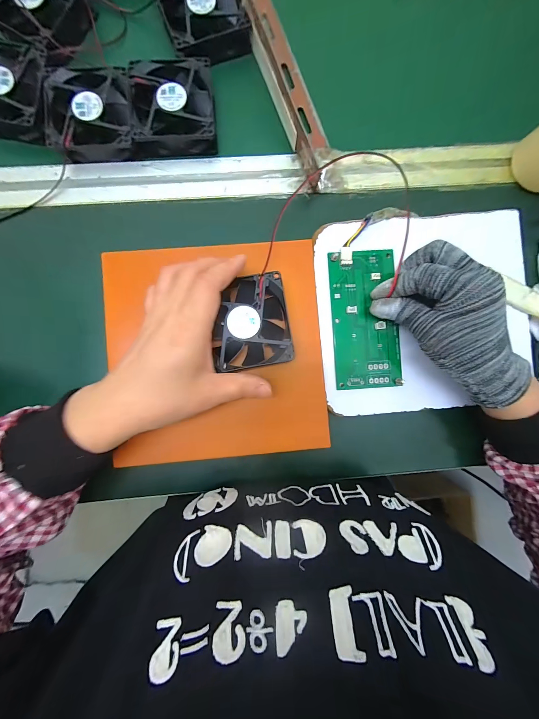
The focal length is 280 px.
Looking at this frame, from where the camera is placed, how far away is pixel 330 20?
0.407 m

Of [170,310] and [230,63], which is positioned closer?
[170,310]

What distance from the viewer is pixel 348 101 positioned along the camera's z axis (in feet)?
1.466

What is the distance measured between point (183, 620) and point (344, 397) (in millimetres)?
202

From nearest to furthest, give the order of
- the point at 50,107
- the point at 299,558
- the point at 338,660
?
the point at 338,660 < the point at 299,558 < the point at 50,107

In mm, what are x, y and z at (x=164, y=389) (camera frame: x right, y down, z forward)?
(-73, 21, 195)

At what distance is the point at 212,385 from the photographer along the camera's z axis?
0.698 ft

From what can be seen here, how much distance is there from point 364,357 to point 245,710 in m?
0.243

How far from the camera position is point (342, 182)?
0.294 meters

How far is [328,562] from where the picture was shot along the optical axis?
0.595ft

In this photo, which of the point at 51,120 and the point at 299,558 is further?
the point at 51,120

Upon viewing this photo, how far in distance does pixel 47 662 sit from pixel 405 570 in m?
0.216

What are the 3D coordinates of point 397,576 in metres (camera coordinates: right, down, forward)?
(0.081, 0.137, 0.176)

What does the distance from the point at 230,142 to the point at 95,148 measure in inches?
5.95

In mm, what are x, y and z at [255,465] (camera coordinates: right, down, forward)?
(-14, 103, 269)

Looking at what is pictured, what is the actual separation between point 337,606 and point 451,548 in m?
0.096

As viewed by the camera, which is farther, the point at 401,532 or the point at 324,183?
the point at 324,183

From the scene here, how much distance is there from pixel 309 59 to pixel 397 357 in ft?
1.632

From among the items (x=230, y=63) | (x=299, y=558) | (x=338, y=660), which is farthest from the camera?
(x=230, y=63)

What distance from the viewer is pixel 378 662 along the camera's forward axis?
0.145 m

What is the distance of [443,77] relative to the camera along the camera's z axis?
14.76 inches

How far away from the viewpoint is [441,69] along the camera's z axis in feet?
1.226

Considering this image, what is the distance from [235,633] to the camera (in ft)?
0.495
